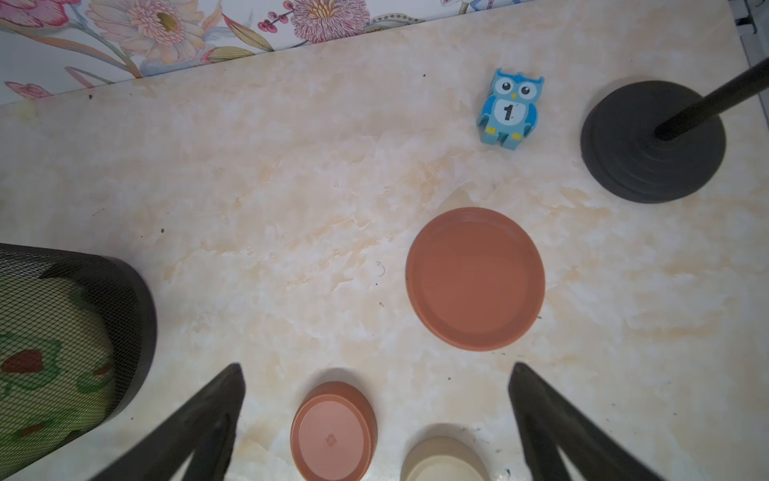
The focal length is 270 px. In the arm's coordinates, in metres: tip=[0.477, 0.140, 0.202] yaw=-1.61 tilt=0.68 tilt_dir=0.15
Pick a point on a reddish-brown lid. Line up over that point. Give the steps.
Reddish-brown lid: pixel (474, 264)
Where the gripper would land: (404, 323)
Offset right in the picture ~ 0.049 m
Offset up in the picture ~ 0.046 m
Picture right, in the arm's axes = (cos(yaw), sin(yaw)) = (cos(-1.61), sin(-1.61)) = (-0.039, -0.999)
Picture up, in the arm's axes = (-sin(yaw), cos(yaw)) = (0.999, -0.039)
Move = offset right * picture right + offset up * picture up = 0.049 * (-0.039, -0.999) + 0.046 * (0.999, -0.039) = (0.044, -0.051) m
Target = tip + move = (0.477, 0.140) + (0.044, -0.051) = (0.521, 0.089) m
Length of the move = sqrt(0.044**2 + (-0.051)**2) = 0.067 m
Lined up already (within 0.02 m)? 0.067 >= 0.02, so no
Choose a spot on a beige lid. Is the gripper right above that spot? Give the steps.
Beige lid: pixel (439, 459)
Where the gripper would land: (404, 323)
Offset right in the picture ~ 0.030 m
Offset up in the picture ~ -0.106 m
Picture right, in the arm's axes = (cos(yaw), sin(yaw)) = (cos(-1.61), sin(-1.61)) = (-0.039, -0.999)
Picture up, in the arm's axes = (-sin(yaw), cos(yaw)) = (0.999, -0.039)
Move = offset right * picture right + offset up * picture up = 0.030 * (-0.039, -0.999) + (-0.106) * (0.999, -0.039) = (-0.107, -0.026) m
Target = tip + move = (0.477, 0.140) + (-0.107, -0.026) = (0.370, 0.114) m
Length of the move = sqrt((-0.107)**2 + (-0.026)**2) = 0.110 m
Lined up (within 0.02 m)? 0.110 >= 0.02, so no
